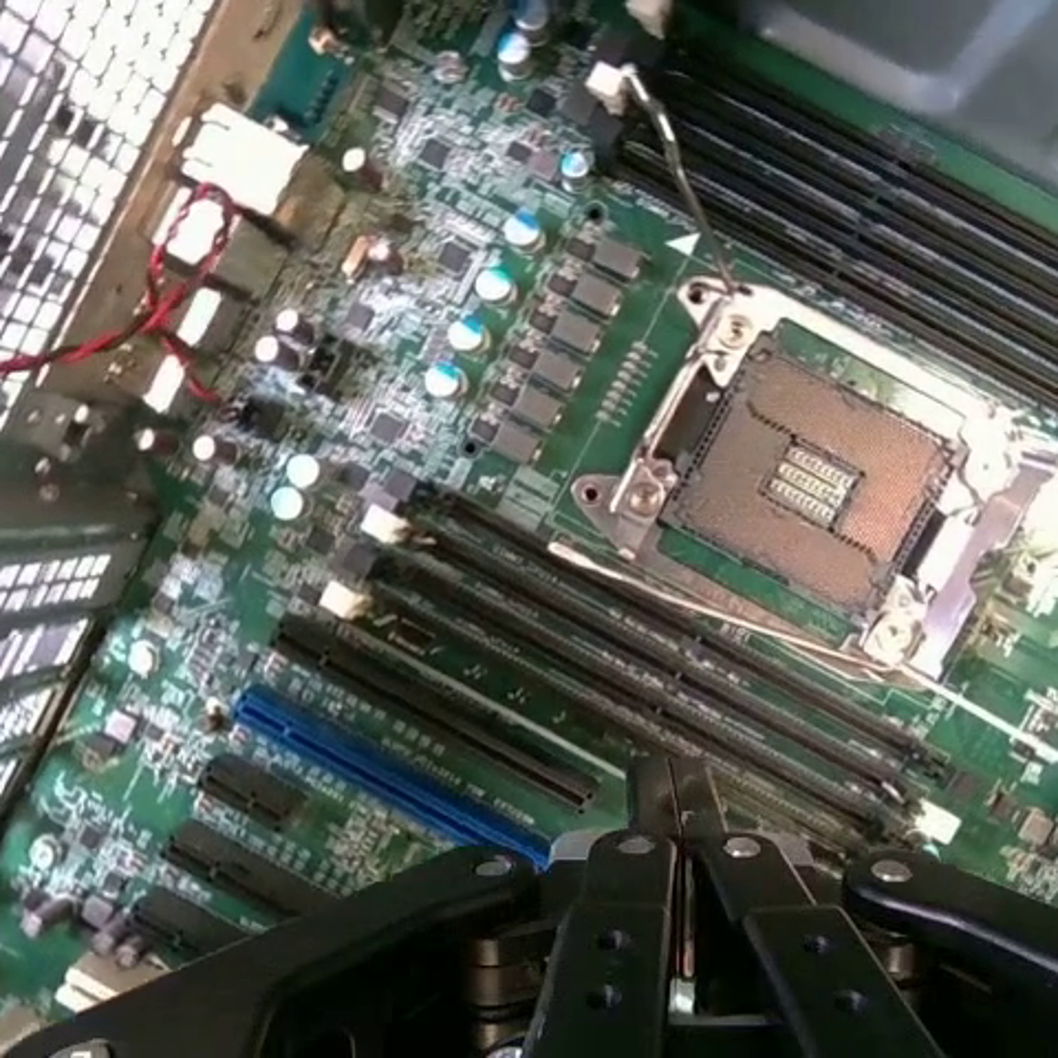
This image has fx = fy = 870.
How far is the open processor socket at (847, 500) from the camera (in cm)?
21.2
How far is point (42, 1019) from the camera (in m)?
0.229
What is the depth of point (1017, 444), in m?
0.214
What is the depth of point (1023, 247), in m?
0.211
